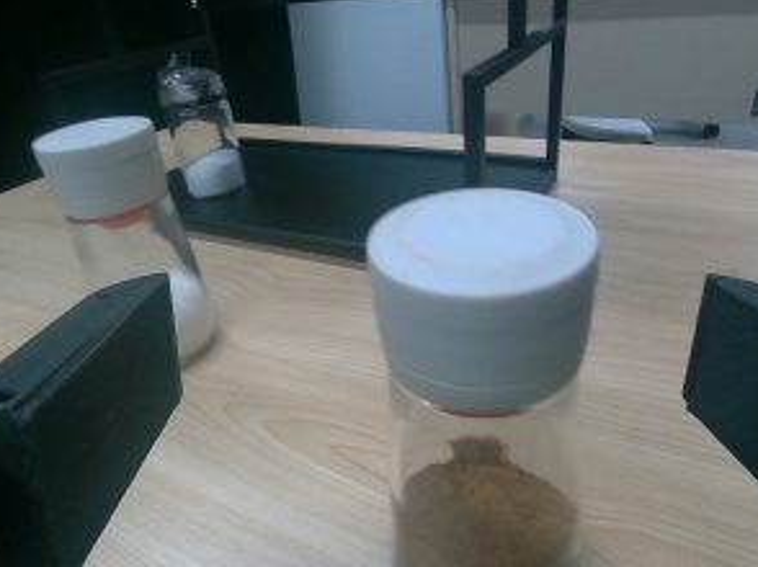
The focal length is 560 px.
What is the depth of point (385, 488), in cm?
27.0
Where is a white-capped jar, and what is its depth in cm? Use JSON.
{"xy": [99, 158], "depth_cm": 29.0}
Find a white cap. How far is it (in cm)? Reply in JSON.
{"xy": [483, 253], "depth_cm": 14.8}
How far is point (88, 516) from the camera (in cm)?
7.0
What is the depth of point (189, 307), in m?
0.358
